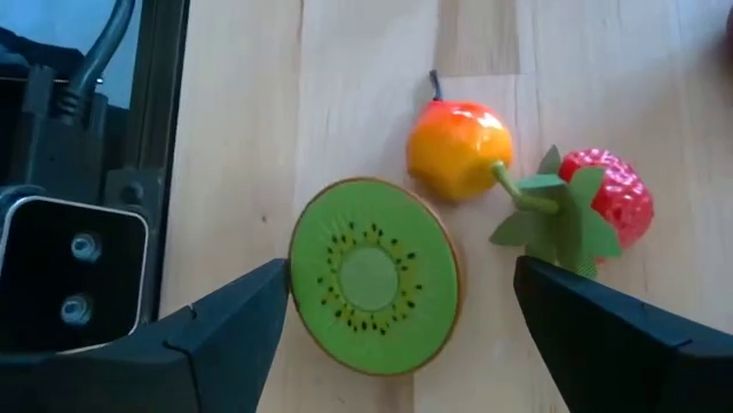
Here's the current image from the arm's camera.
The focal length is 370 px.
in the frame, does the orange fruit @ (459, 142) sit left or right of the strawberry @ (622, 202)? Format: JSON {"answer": "left"}
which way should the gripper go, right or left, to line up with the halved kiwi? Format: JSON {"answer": "left"}
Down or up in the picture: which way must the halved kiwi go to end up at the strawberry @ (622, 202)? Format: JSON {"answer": "up"}
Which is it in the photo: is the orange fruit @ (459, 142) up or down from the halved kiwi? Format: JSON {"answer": "up"}
